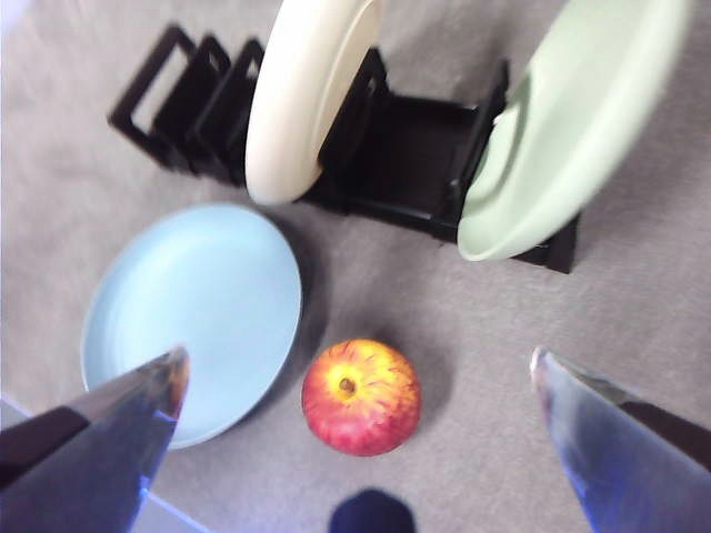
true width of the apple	72 mm
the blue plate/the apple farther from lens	the blue plate
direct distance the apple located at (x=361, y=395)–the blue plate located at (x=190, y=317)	198 mm
